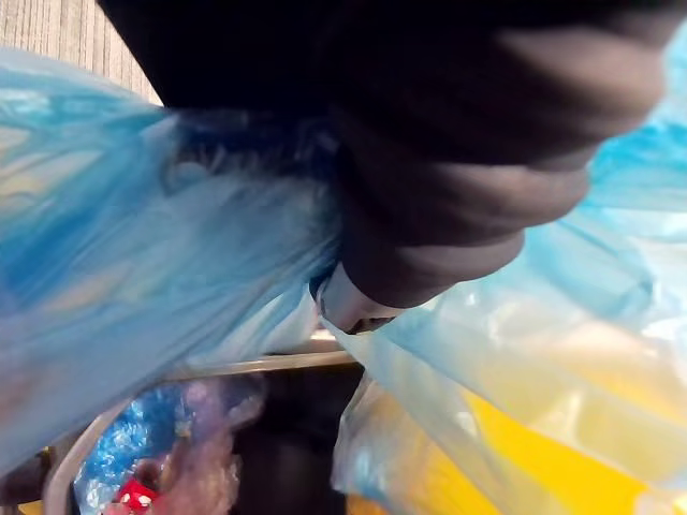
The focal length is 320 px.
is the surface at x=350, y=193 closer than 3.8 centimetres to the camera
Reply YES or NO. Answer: NO
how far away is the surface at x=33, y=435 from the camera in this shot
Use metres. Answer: 0.102 metres
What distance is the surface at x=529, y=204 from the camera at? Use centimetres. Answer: 5.8 centimetres
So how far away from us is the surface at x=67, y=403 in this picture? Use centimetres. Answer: 10.4 centimetres
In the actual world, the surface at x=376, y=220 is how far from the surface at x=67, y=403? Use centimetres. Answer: 11.6 centimetres
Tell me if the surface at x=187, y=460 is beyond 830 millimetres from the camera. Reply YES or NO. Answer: NO
